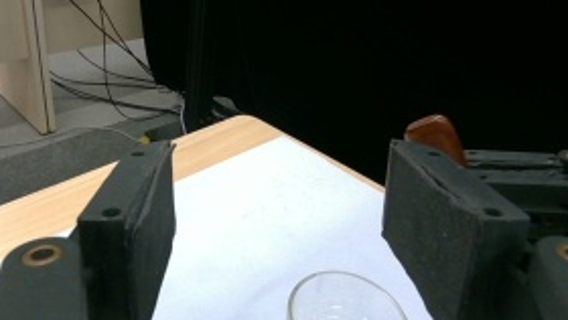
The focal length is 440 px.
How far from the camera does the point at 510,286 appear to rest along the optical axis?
74 millimetres

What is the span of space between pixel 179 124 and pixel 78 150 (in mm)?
449

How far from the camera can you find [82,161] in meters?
1.568

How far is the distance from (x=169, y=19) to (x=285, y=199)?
48.96 inches

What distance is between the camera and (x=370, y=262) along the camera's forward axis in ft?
1.429

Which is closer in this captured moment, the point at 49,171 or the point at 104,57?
the point at 49,171

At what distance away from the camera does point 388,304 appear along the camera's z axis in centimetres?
28.9

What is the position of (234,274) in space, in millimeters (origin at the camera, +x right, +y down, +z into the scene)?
(-45, 101, 391)

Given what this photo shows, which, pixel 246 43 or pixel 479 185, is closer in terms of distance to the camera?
pixel 479 185

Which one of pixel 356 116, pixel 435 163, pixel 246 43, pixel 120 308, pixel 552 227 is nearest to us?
pixel 120 308

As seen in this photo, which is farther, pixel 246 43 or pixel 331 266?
pixel 246 43

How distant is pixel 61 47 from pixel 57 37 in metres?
0.045

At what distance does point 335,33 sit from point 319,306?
3.605ft

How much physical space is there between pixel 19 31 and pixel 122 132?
0.539 m

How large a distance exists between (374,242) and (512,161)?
293 millimetres

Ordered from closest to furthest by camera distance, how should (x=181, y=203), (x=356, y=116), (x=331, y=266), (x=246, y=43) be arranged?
(x=331, y=266) → (x=181, y=203) → (x=356, y=116) → (x=246, y=43)

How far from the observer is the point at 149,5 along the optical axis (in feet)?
4.910

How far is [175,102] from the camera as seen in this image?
207.1cm

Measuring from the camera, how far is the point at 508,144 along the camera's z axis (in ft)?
3.774

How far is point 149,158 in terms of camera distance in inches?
3.61

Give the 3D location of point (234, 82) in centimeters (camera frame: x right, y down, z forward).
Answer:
(-18.2, -28.3, 157.8)

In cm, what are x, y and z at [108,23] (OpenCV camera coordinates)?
(-67.3, -52.5, 161.0)

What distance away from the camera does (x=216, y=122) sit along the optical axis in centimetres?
175.0
